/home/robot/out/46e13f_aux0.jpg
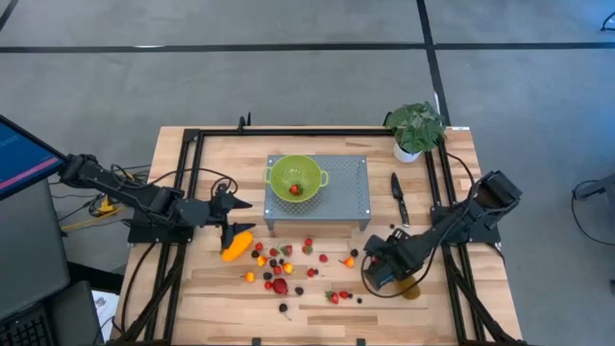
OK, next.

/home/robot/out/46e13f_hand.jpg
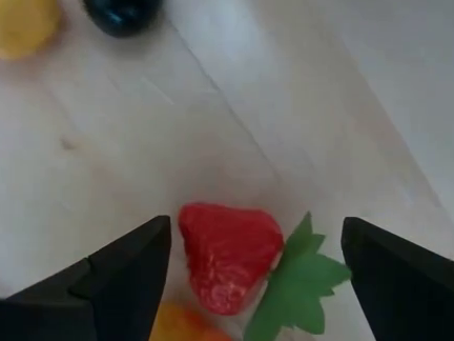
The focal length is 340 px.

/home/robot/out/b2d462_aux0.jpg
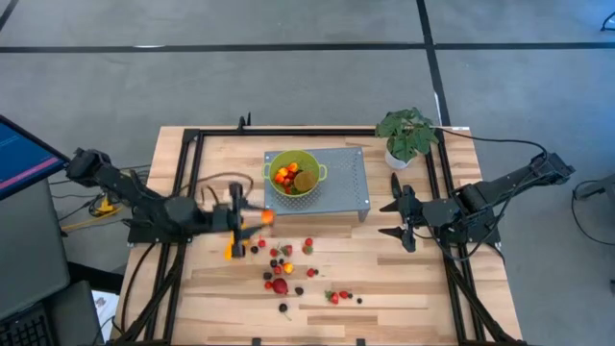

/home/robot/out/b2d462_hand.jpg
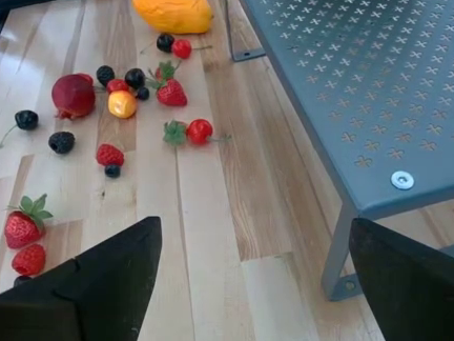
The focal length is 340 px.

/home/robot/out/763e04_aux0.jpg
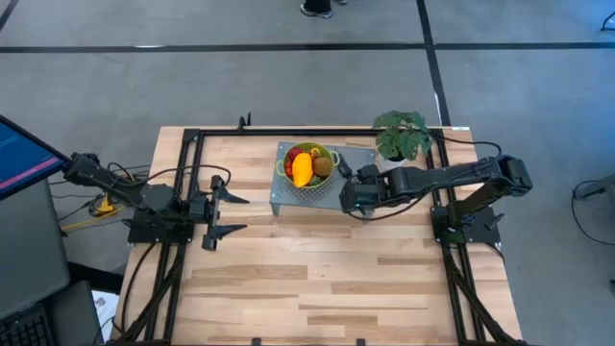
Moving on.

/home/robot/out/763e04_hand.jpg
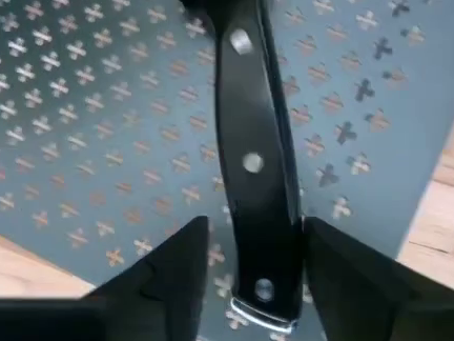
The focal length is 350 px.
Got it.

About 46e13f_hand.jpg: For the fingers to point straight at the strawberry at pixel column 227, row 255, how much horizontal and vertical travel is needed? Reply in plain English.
Shift 0.010 m left and 0.001 m down.

